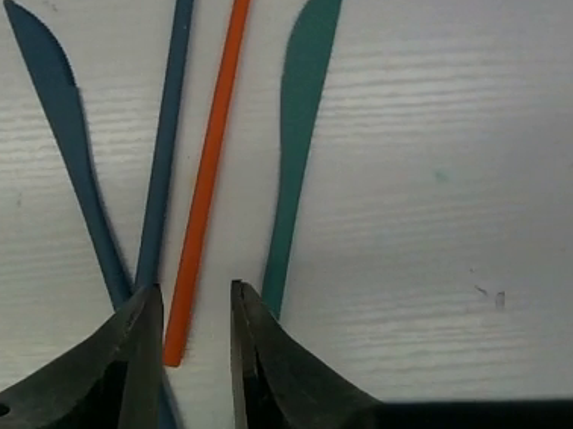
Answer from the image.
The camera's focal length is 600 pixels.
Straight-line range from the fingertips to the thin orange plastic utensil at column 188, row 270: 53 mm.
